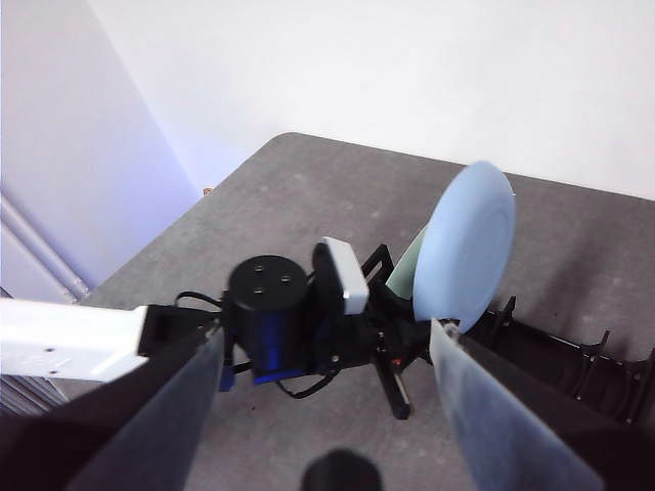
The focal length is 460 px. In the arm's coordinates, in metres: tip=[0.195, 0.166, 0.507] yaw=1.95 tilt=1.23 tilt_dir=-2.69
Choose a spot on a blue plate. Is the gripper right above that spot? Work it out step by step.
Blue plate: pixel (469, 247)
Going straight down, the gripper lands: below the picture
Gap right in the picture ≈ 0.084 m
Gap up in the picture ≈ 0.223 m
Picture right, in the arm's axes = (cos(yaw), sin(yaw)) = (cos(1.95), sin(1.95)) = (-0.370, 0.929)
Picture up, in the arm's axes = (-sin(yaw), cos(yaw)) = (-0.929, -0.370)
Move = gap right * picture right + gap up * picture up = 0.084 * (-0.370, 0.929) + 0.223 * (-0.929, -0.370) = (-0.238, -0.004) m
Goal = tip + move = (0.195, 0.166) + (-0.238, -0.004) = (-0.043, 0.162) m
Distance to move = sqrt((-0.238)^2 + (-0.004)^2) = 0.238 m
Lined up (within 0.02 m)? 0.238 >= 0.02, so no
